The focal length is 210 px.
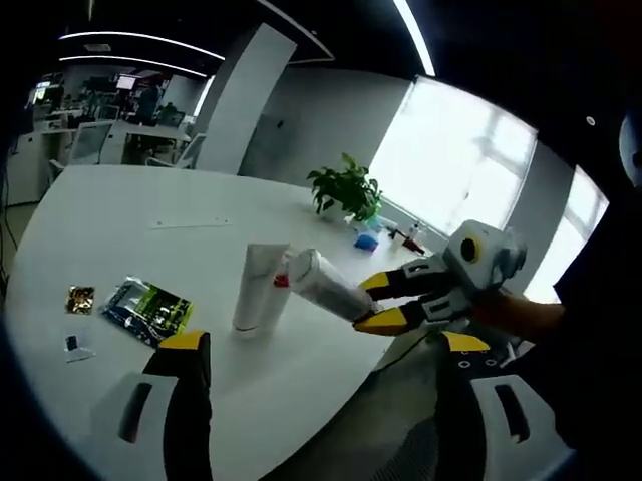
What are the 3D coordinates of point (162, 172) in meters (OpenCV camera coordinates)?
(-0.752, -0.312, 0.729)

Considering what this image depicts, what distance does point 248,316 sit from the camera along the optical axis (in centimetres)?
28.4

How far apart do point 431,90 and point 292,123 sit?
2163 millimetres

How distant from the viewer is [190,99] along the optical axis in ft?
12.73

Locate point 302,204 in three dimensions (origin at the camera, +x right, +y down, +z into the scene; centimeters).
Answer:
(-13.0, -20.4, 119.9)

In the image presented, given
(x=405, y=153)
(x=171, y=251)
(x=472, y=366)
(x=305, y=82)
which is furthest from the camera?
(x=305, y=82)

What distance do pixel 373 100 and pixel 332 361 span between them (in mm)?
2957

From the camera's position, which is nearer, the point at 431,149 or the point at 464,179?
the point at 464,179

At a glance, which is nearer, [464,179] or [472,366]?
[472,366]

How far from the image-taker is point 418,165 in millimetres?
2206

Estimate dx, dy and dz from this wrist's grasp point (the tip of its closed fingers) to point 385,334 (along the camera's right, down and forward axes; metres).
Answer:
(0.060, 0.038, 0.057)

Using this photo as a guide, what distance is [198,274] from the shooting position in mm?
388

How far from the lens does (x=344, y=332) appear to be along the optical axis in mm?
438

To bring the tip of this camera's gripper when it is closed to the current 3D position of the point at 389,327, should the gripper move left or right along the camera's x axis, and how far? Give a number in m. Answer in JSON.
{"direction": "right", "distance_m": 0.062}

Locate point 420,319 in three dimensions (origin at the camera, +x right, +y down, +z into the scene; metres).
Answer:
(0.092, 0.076, 0.180)

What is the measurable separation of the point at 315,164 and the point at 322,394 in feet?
9.65

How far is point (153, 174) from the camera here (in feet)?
2.22

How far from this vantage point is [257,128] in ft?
11.22

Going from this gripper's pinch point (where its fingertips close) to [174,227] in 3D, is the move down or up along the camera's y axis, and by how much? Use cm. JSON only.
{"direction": "up", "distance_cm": 8.5}

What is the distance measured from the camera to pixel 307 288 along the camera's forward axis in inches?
5.68

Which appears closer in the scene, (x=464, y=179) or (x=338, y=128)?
(x=464, y=179)

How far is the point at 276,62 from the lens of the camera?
216.5cm

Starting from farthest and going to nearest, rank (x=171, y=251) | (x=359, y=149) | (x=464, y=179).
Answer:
(x=359, y=149) > (x=464, y=179) > (x=171, y=251)

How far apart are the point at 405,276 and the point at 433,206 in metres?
2.31

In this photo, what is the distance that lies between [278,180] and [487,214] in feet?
9.81

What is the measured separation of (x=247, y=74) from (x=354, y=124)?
1648 mm

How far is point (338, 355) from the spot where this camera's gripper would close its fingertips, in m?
0.30
